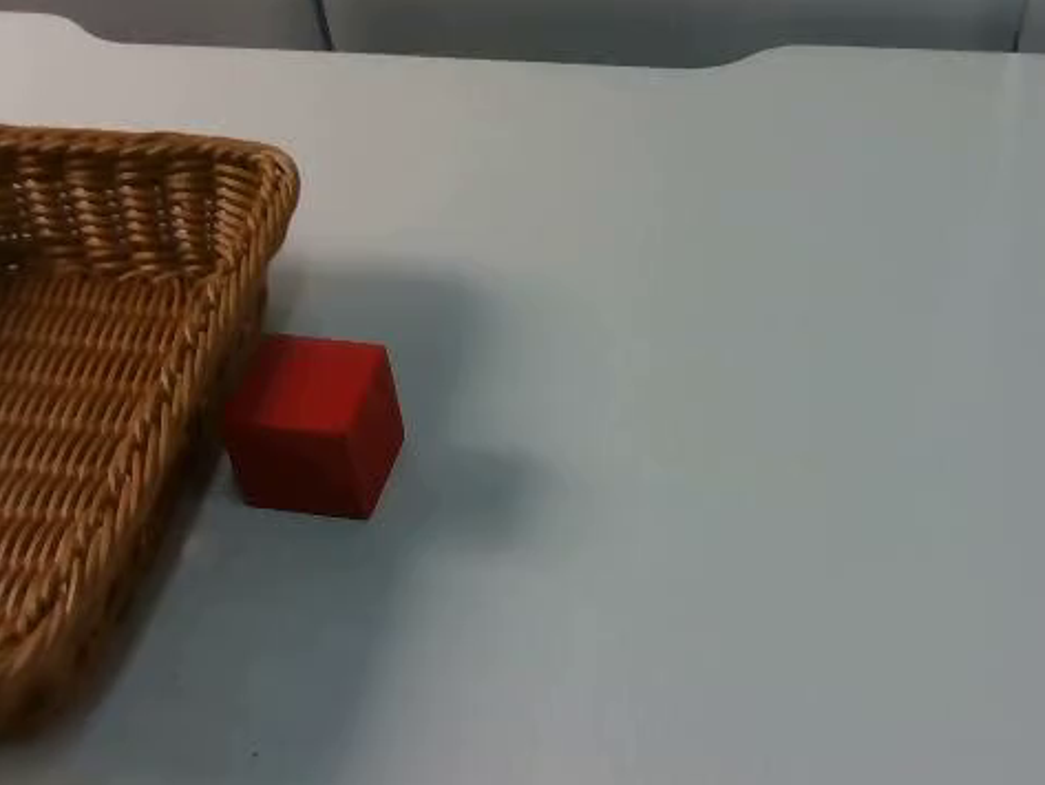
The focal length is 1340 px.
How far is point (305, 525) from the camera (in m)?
0.523
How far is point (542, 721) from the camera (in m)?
0.459
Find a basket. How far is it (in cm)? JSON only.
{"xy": [74, 377], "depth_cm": 56.8}
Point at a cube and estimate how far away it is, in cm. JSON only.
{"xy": [314, 425], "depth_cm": 48.8}
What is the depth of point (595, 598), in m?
0.495
